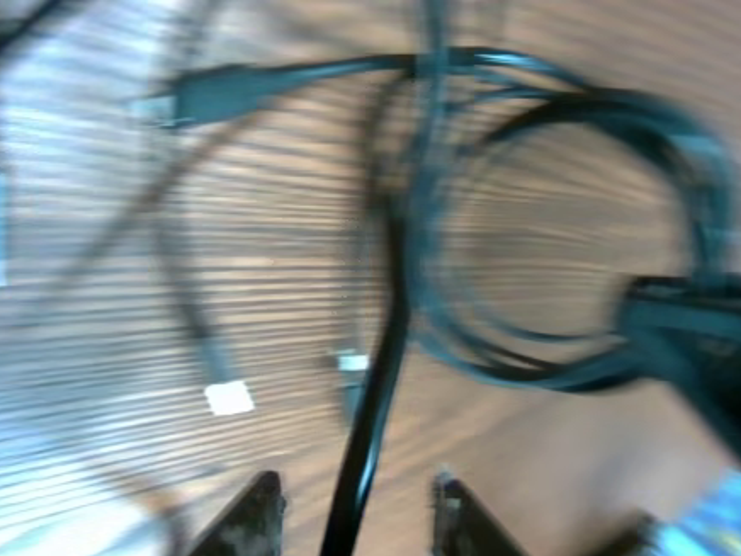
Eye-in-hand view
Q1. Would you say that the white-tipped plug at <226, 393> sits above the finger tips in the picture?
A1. Yes.

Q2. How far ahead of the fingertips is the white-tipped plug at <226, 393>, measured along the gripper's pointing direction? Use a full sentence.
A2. For the fingertips to be even with the white-tipped plug at <226, 393>, the arm must advance 8.5 centimetres.

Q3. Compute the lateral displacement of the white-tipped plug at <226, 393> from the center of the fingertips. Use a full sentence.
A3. Lining my fingers up with the white-tipped plug at <226, 393> takes a sideways move of 4.7 centimetres to the left.

